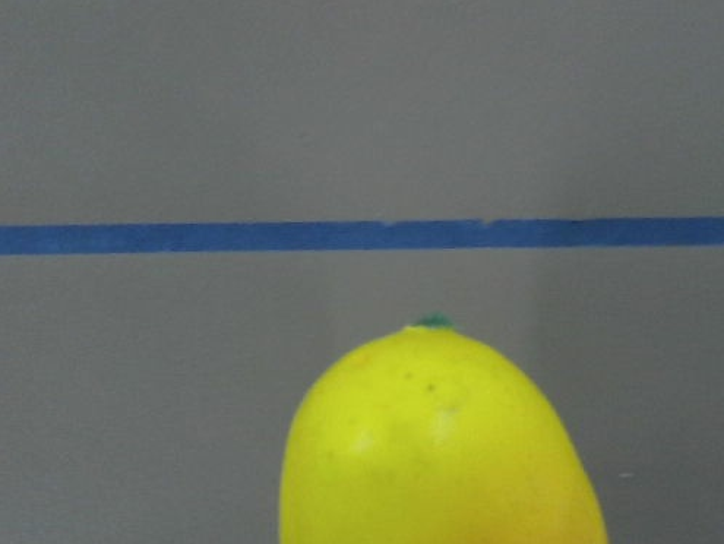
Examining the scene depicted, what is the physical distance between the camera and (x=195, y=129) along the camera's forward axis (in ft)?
0.76

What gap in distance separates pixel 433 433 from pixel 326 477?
0.084 feet

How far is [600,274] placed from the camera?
0.23m

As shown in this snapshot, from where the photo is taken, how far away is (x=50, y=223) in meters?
0.23

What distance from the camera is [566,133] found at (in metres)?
0.23

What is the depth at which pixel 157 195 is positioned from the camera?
0.23 meters

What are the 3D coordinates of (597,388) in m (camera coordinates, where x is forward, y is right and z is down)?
(0.228, 0.081, 0.040)

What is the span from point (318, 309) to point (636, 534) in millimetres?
135

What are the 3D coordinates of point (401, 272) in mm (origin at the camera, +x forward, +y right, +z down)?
(229, 13, 0)

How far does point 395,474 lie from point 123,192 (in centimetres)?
14.4

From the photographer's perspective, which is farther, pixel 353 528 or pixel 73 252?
pixel 73 252

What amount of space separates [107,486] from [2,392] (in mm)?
48

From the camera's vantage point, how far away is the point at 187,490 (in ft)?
0.76

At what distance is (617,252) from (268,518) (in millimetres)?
150

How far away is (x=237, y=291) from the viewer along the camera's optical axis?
0.758 ft

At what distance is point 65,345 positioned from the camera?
234 millimetres

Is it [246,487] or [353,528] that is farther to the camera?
[246,487]

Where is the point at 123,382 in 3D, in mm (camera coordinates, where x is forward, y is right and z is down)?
(233, -81, 38)

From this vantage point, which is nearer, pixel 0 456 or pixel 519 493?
pixel 519 493

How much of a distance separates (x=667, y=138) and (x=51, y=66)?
8.22 inches

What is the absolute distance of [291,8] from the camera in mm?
231
